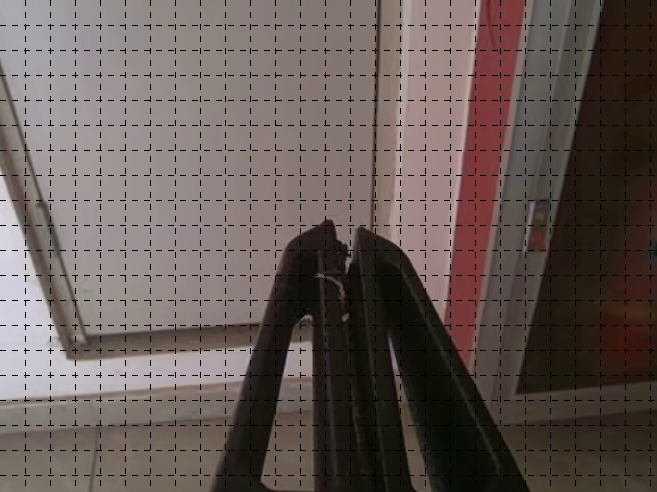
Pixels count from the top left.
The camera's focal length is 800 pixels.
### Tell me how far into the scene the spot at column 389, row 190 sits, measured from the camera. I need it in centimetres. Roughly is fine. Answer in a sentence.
The spot at column 389, row 190 has a depth from the camera of 124 centimeters.

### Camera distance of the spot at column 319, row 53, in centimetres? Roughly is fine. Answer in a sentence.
The scene depth at the spot at column 319, row 53 is 109 centimeters.

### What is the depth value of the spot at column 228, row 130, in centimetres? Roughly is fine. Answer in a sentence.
The estimated depth of the spot at column 228, row 130 from the camera is 114 centimeters.

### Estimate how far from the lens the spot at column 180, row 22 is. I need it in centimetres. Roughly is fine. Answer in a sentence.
The spot at column 180, row 22 appears at a camera distance of 104 centimeters.

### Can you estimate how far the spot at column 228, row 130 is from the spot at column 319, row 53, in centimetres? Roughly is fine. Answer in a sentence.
A straight line from the spot at column 319, row 53 to the spot at column 228, row 130 would be 17 centimeters long.

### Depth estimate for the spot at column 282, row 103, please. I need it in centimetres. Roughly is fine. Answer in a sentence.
The spot at column 282, row 103 lies at roughly 113 centimeters from the camera.

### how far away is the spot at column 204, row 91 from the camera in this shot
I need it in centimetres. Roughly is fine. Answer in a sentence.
The spot at column 204, row 91 has a depth from the camera of 110 centimeters.

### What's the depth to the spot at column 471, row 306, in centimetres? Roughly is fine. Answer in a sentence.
From the viewpoint of this photo, the spot at column 471, row 306 is 117 centimeters away.

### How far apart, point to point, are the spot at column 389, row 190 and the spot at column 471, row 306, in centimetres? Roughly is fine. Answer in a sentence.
A string stretched from the spot at column 389, row 190 to the spot at column 471, row 306 would measure 22 centimeters.

